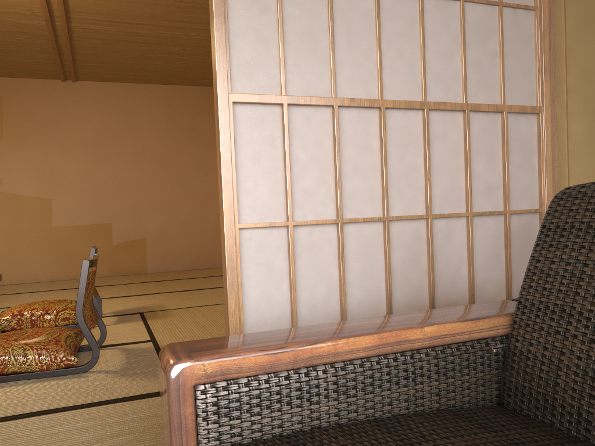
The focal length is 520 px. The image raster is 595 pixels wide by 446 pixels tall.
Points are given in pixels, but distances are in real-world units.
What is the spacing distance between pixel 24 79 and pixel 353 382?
6.76 metres

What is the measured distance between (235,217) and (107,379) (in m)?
1.56

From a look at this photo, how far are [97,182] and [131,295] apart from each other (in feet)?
7.48

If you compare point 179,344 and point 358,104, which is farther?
point 358,104

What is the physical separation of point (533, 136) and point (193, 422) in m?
3.31

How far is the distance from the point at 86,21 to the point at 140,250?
3073 millimetres

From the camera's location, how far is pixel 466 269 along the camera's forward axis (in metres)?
2.88

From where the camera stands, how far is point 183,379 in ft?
2.40

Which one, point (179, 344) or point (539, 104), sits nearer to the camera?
point (179, 344)

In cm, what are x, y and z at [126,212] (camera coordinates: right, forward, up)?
(-223, 673, 28)

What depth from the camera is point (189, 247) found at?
7.04 m

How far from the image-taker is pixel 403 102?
1.34m

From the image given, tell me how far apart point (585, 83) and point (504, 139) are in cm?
42

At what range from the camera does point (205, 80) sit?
674 centimetres

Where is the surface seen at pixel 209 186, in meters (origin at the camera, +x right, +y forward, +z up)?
(-1.22, 7.11, 0.64)

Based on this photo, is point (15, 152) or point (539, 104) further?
point (15, 152)

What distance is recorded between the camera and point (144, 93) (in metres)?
6.78

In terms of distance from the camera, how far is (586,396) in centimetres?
75

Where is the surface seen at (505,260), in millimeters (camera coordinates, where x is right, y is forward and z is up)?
(601, 1486, -78)

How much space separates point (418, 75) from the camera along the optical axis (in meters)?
2.89

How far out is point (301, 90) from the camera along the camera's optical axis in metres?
2.63

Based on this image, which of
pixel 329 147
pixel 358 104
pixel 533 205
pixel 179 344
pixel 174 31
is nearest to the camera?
pixel 179 344

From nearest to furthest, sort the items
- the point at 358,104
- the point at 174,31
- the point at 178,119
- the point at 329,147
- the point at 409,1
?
the point at 358,104, the point at 329,147, the point at 409,1, the point at 174,31, the point at 178,119
